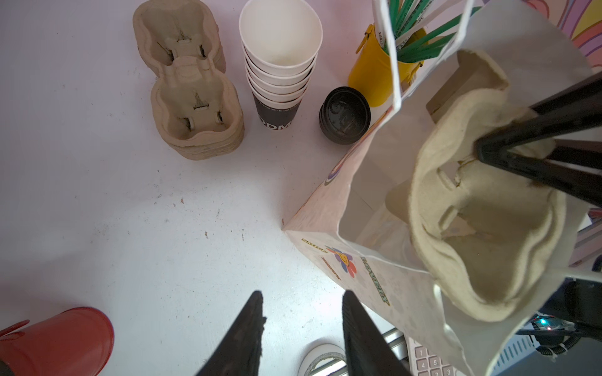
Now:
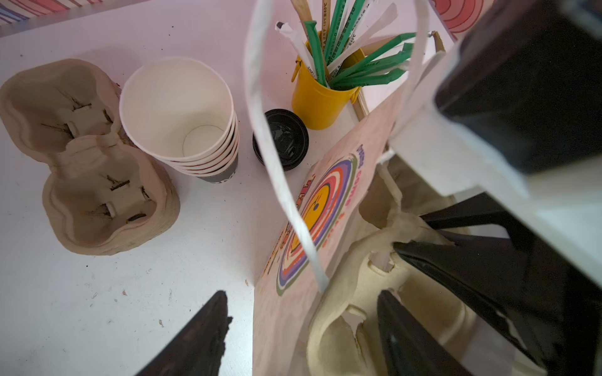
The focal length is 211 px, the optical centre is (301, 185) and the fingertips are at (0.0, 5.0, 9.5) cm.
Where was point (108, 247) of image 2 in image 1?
[191, 143]
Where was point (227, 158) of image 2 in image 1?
[300, 92]
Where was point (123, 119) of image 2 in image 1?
[240, 31]
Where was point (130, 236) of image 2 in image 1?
[209, 139]
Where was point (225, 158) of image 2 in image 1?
[299, 91]
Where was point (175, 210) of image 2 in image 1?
[240, 137]
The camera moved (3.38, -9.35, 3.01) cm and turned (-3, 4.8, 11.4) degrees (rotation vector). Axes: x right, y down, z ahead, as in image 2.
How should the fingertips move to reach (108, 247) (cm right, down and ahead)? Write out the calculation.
In image 1: (191, 143)
Lens distortion: small, but non-square pixels can throw off triangulation
Depth by eye ≈ 22.2 cm
Right of the camera ≈ -20.4 cm
Down from the camera ≈ 6.1 cm
Offset = (right, down, depth) - fingertips = (-20.4, 6.1, 22.2) - (0.0, 5.0, 9.5) = (-20.4, 1.1, 12.7) cm
Between the fingers? no
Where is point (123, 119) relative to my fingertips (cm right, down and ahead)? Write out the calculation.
In image 1: (240, 31)
Lens distortion: small, but non-square pixels can throw off triangulation
Depth by eye ≈ 16.6 cm
Right of the camera ≈ -14.1 cm
Down from the camera ≈ -4.9 cm
Offset = (right, down, depth) - fingertips = (-14.1, -4.9, 16.6) - (0.0, 5.0, 9.5) = (-14.1, -9.9, 7.1) cm
Between the fingers? no
